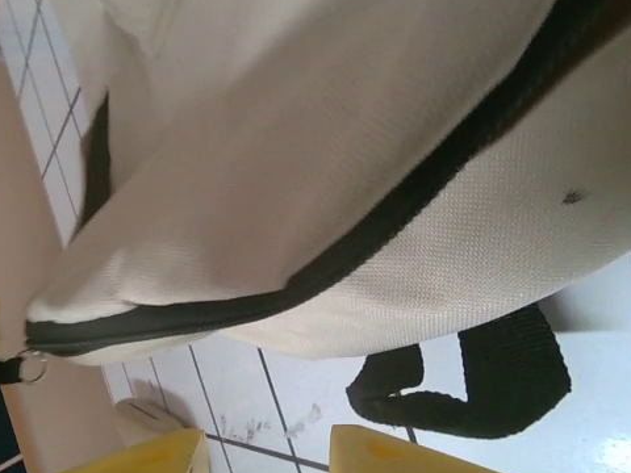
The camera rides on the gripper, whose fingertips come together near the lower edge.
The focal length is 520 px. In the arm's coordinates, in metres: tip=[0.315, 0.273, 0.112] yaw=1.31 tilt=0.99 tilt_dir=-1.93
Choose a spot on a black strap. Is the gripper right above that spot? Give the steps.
Black strap: pixel (513, 361)
Spot straight below the gripper: (536, 320)
Error right in the picture ≈ 0.000 m
Error up in the picture ≈ -0.010 m
Picture right, in the arm's axes = (cos(yaw), sin(yaw)) = (cos(1.31), sin(1.31)) = (0.258, 0.966)
Picture up, in the arm's axes = (-sin(yaw), cos(yaw)) = (-0.966, 0.258)
Move = error right × picture right + error up × picture up = 0.000 × (0.258, 0.966) + (-0.010) × (-0.966, 0.258) = (0.010, -0.003) m
New position = tip + move = (0.315, 0.273) + (0.010, -0.003) = (0.325, 0.270) m
Length of the move = √(0.010² + (-0.003)²) = 0.010 m
Lined up (within 0.02 m)? 0.010 < 0.02, so yes
